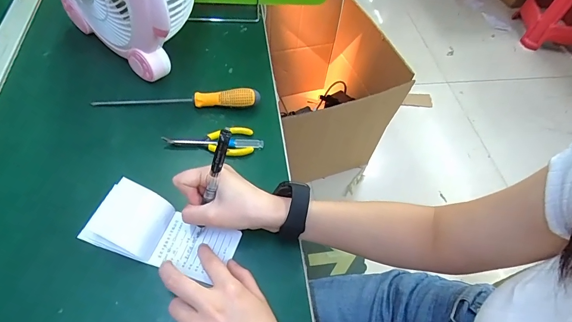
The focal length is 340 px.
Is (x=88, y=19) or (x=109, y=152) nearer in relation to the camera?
(x=109, y=152)

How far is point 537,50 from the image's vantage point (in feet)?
5.22

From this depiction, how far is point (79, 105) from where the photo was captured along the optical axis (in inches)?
19.54

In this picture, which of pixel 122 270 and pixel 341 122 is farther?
pixel 341 122

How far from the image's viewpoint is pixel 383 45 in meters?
0.98

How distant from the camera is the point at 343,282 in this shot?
562 mm

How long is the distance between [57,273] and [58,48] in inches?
14.50

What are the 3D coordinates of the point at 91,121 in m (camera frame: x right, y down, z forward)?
(-0.273, -0.056, 0.484)

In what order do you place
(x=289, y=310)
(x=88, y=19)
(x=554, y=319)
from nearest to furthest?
(x=554, y=319) → (x=289, y=310) → (x=88, y=19)

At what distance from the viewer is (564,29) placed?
1.52m

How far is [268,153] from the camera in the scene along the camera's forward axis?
0.48m

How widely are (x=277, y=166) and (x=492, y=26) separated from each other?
170.1 cm

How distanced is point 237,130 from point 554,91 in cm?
163.9

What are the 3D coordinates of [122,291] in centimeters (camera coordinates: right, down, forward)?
(-17.4, 13.8, 36.6)

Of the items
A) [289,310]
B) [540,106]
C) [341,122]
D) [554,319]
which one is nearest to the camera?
[554,319]

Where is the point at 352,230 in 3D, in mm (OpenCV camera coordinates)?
(80, 83, 405)

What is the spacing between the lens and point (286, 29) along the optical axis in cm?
120.7

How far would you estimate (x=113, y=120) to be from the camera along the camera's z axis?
19.29 inches

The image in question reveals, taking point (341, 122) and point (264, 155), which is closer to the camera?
point (264, 155)

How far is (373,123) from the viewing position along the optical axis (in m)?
1.01

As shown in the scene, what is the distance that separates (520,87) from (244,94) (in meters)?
1.53

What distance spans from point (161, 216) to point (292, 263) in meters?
0.16

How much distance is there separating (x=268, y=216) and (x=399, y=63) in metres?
0.81
